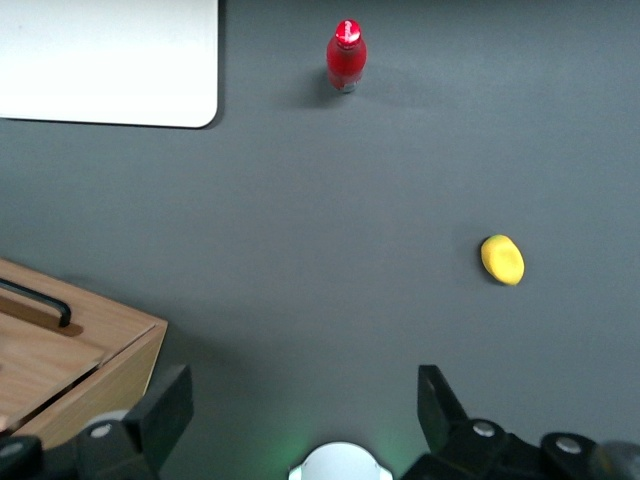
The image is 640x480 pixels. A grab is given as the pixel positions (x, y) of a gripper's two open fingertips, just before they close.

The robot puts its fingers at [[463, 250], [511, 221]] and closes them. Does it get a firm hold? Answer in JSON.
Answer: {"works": false, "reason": "slips"}

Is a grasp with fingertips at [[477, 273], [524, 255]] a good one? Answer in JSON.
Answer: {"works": true}

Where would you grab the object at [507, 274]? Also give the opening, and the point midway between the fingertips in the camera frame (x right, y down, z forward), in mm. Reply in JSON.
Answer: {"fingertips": [[498, 231], [503, 284]], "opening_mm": 90, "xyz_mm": [289, 30, 628]}

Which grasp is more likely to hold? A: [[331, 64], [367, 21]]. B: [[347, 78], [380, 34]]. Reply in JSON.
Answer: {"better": "A", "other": "slips"}

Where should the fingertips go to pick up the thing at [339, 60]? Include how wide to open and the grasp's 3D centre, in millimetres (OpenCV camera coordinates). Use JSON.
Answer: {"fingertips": [[325, 59], [361, 15]], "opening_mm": 65, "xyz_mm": [22, -237, 448]}

